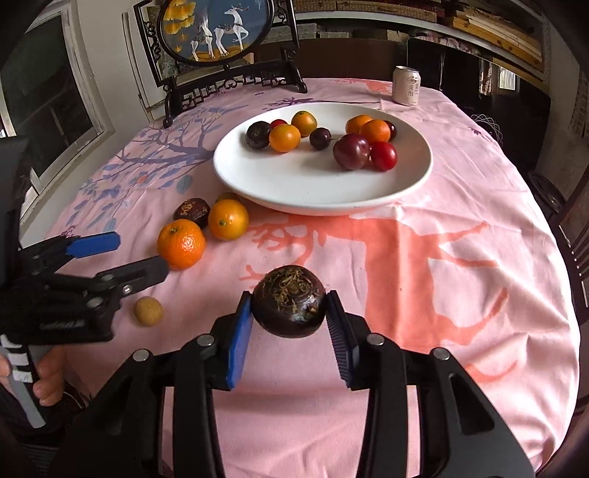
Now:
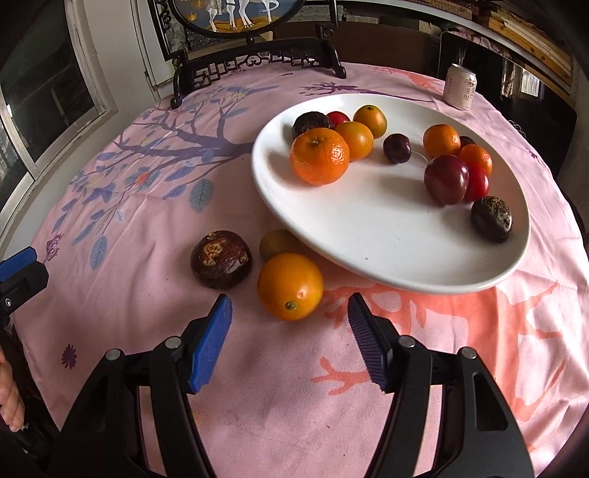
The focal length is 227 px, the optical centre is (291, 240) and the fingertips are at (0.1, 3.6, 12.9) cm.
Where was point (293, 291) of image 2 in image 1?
[225, 216]
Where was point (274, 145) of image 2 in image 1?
[232, 147]
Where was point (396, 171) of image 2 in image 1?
[318, 154]
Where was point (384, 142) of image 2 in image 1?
[310, 135]
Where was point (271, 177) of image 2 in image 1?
[226, 164]
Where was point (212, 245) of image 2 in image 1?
[186, 205]
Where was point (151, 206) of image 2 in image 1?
[149, 195]
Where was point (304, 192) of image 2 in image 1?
[245, 170]
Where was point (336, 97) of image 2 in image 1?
[282, 109]
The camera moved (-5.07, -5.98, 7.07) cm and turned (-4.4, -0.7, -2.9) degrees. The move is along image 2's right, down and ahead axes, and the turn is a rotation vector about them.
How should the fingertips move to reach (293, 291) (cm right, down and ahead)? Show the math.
Same point in image 1: (225, 216)
Lens distortion: small
Without the rotation = (225, 216) rotated by (4.4, 0.7, 2.9) degrees = (229, 195)
Shift in y = 195 − 291 = -96 px
Pixels from centre = 195 − 240 = -45 px
Depth = (focal length × move down − pixels from centre × move ahead) ÷ shift = (227 × (-5.98) − (-45) × 7.07) ÷ (-96) = (-1357.46 − (-318.15)) ÷ (-96) = -1039.31 ÷ (-96) = 10.8 cm
Right of the camera = (x − centre x) × depth ÷ focal length = (293 − 291) × 10.8 ÷ 227 = 0.1 cm
Down from the camera = (y − centre y) × depth ÷ focal length = (291 − 240) × 10.8 ÷ 227 = 2.4 cm
From the fingertips = (right, down, depth) − fingertips = (0.1, 2.4, 10.8) − (0.1, 3.6, 12.9) = (0.0, -1.2, -2.1) cm
Would closing now pinch that exact spot? maybe
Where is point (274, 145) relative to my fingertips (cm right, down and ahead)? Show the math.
Same point in image 1: (232, 147)
Lens distortion: too large to triangulate
Estimated depth ≈ 18.5 cm
Right of the camera ≈ -1.4 cm
Down from the camera ≈ -8.2 cm
From the fingertips = (right, down, depth) − fingertips = (-1.4, -8.2, 18.5) − (0.1, 3.6, 12.9) = (-1.5, -11.8, 5.6) cm
Would closing now pinch that exact spot? no
